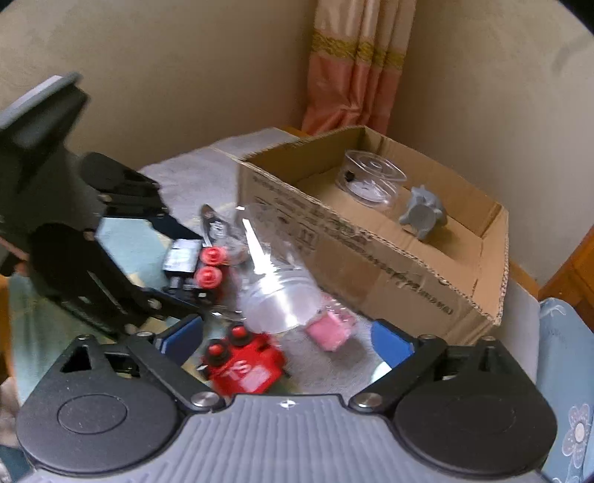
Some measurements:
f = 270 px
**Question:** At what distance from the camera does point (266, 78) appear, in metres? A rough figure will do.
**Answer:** 0.58 metres

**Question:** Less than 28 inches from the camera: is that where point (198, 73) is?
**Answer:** yes

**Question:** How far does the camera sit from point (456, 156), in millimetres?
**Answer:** 704 millimetres

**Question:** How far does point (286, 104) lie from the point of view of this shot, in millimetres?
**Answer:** 670 millimetres

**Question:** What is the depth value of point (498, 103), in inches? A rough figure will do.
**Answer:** 21 inches

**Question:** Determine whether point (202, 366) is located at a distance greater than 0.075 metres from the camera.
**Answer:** yes

